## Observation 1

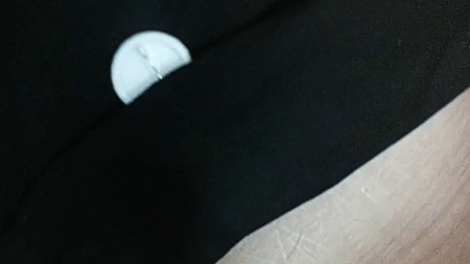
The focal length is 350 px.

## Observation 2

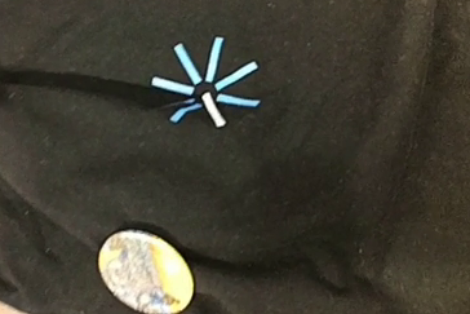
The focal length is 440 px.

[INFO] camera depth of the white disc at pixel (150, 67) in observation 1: 18 cm
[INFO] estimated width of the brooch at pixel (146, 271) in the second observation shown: 4 cm
